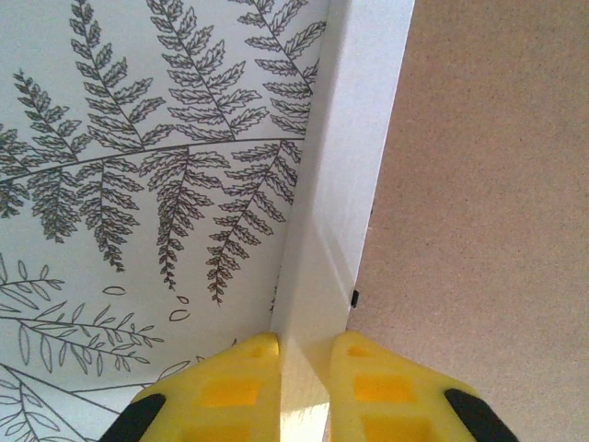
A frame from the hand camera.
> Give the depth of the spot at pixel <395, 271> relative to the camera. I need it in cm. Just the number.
10.7
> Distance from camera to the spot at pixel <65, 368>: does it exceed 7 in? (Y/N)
N.
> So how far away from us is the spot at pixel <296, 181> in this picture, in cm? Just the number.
9.4
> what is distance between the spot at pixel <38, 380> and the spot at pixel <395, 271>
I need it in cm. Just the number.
9.8
